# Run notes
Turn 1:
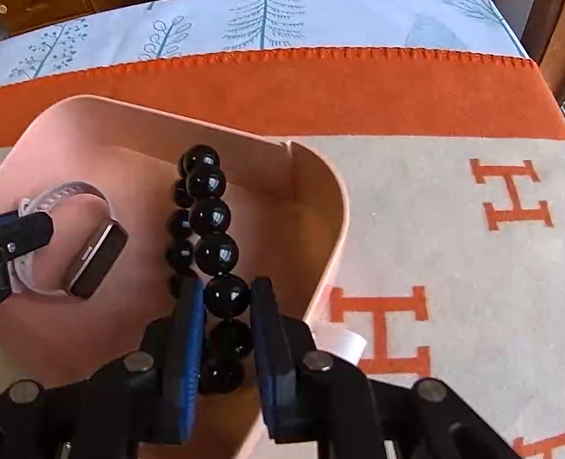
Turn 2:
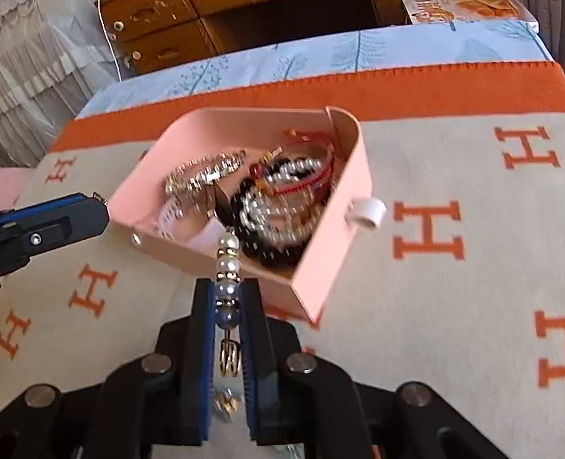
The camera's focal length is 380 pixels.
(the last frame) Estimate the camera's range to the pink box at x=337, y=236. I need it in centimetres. 21.7 cm
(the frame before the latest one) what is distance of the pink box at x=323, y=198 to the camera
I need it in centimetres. 15.8 cm
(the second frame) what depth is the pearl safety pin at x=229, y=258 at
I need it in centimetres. 12.6 cm
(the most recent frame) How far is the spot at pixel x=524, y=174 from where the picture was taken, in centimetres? 22.4 cm
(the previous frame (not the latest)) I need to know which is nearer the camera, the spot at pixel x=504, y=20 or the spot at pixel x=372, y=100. The spot at pixel x=372, y=100
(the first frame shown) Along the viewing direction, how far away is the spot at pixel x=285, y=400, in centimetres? 7.6 cm
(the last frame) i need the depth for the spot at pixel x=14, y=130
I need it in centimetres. 141.0 cm
